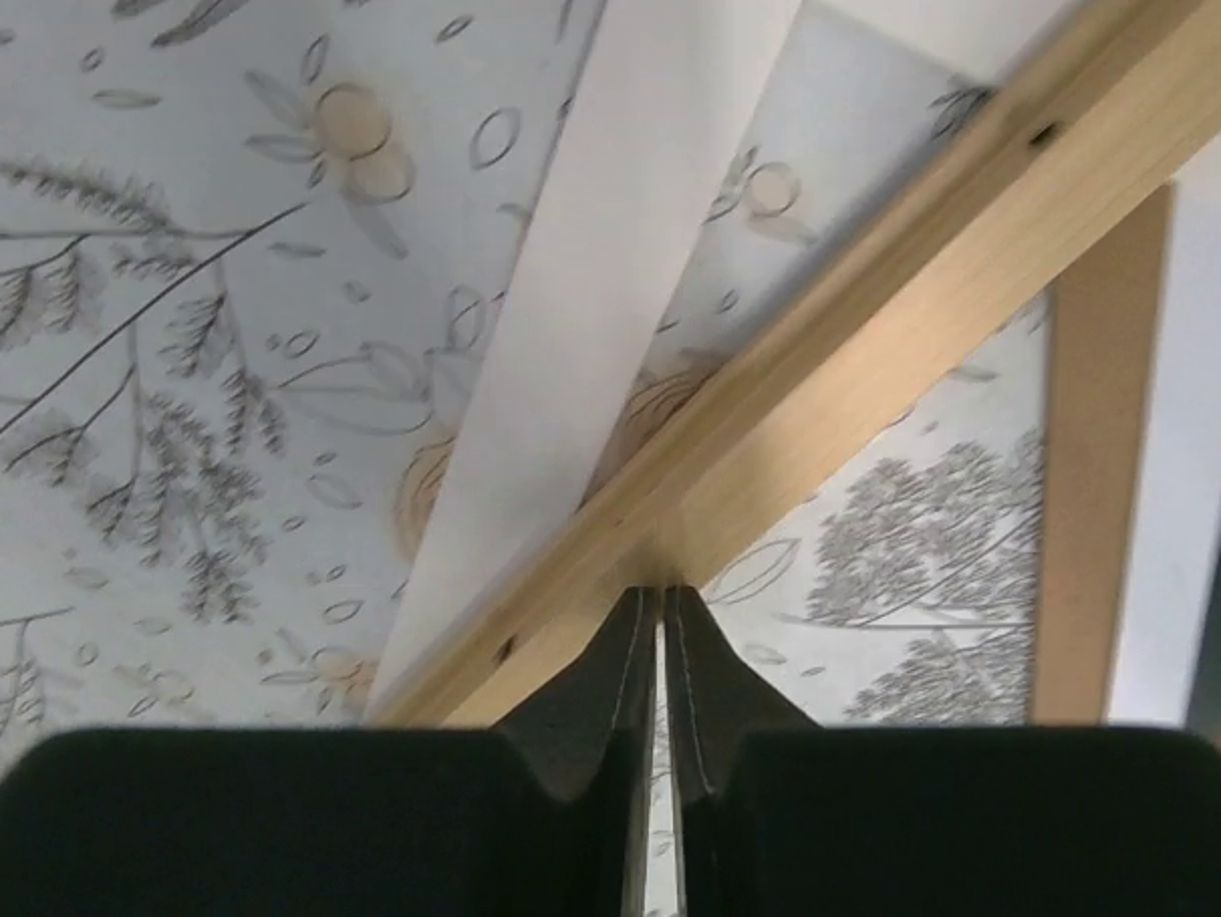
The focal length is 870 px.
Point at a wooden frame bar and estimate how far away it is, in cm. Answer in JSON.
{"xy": [1161, 61], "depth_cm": 11.2}
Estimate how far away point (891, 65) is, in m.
0.124
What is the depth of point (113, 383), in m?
0.149
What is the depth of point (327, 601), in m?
0.172
